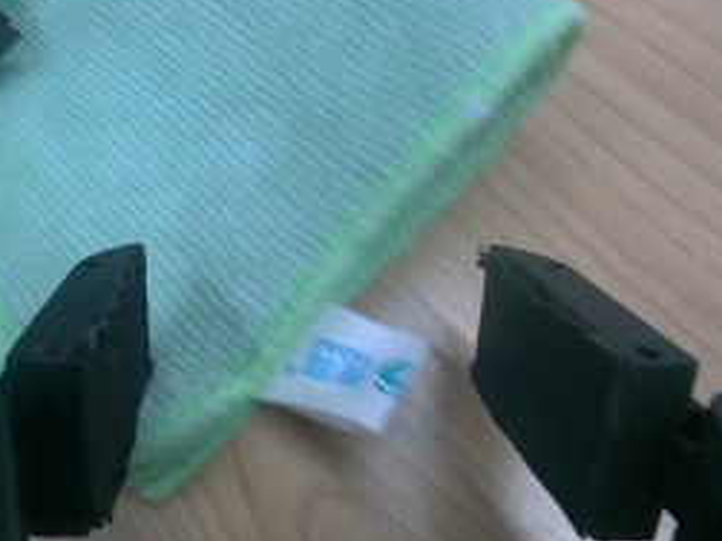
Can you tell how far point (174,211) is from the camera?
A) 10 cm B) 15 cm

A

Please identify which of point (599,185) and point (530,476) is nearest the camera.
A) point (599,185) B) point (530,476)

B

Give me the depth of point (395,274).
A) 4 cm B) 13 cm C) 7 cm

B

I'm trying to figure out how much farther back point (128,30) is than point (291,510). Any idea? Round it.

2 cm

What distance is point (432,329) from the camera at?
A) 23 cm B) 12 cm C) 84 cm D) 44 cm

B

